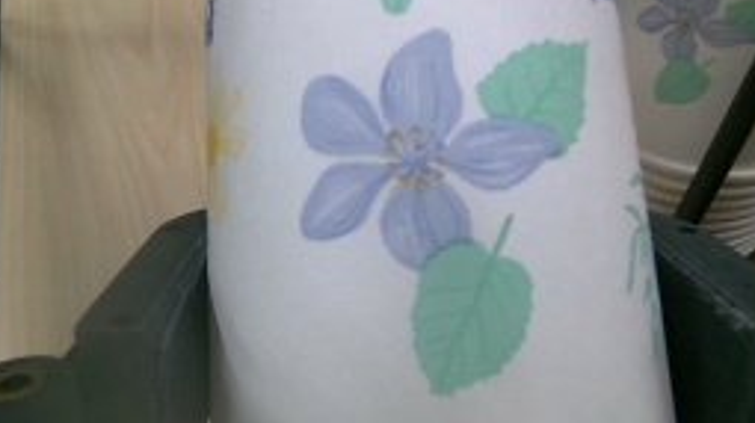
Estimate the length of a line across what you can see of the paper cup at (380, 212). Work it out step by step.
Actual size ≈ 4.4 cm
Endpoints: (211, 212), (643, 212)
Apparent size = 643 - 211 = 432 px
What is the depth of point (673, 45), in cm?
14.7
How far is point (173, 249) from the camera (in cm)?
7.7
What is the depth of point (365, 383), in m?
0.06
